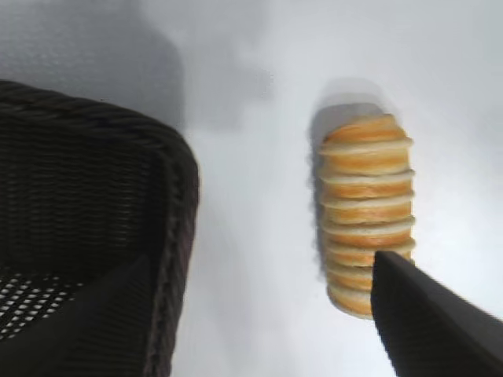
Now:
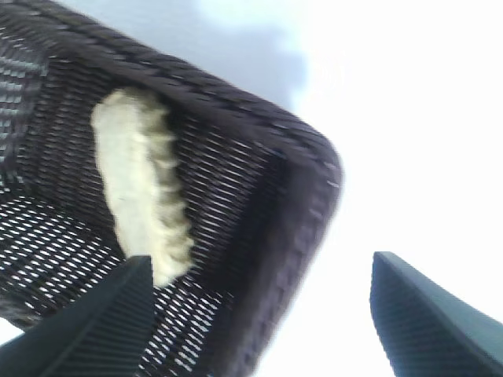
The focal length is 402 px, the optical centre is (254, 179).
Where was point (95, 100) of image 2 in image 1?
out of view
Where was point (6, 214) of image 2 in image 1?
out of view
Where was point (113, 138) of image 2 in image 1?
out of view
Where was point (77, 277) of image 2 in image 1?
out of view
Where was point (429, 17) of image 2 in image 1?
out of view
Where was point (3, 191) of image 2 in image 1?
out of view
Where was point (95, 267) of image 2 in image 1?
out of view
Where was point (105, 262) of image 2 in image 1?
out of view
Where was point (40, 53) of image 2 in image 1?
out of view
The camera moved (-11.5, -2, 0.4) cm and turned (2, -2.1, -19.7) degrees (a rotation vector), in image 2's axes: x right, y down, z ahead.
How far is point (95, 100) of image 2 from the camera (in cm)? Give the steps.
Same point in image 1: out of view, so can't triangulate
Depth by eye ≈ 32.5 cm
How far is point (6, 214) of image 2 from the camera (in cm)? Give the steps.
Same point in image 1: out of view, so can't triangulate
Depth by eye ≈ 32.7 cm
